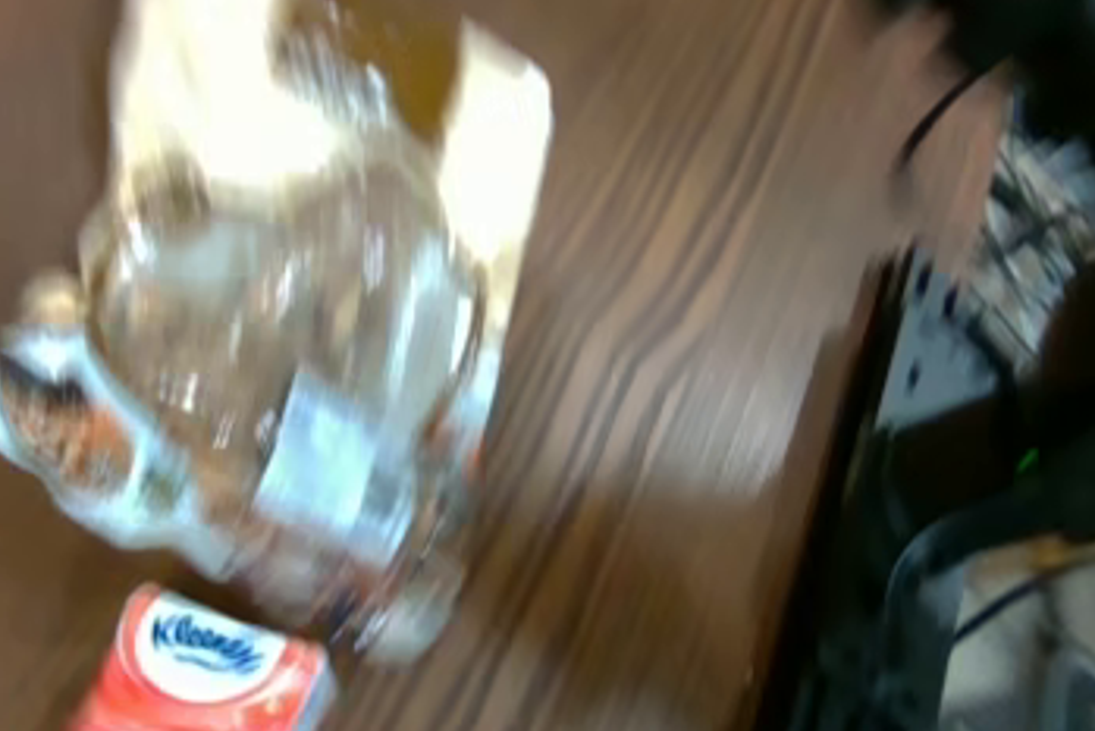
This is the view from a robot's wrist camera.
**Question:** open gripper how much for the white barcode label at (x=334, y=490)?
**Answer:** About 1.6 in.

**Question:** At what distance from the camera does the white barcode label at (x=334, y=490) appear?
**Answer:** The camera is 10.9 in from the white barcode label at (x=334, y=490).

